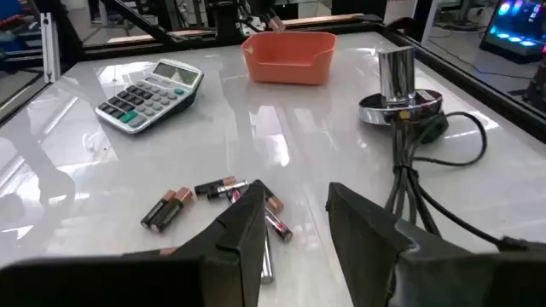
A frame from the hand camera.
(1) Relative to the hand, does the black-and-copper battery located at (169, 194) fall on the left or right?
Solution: left
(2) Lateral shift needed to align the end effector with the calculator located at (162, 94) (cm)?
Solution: left 18.9 centimetres
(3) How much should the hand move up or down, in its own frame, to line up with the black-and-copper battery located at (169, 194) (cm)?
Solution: down 8.2 centimetres
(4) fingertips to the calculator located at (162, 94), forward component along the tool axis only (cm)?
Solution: 35.5 centimetres
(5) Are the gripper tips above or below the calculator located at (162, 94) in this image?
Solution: below
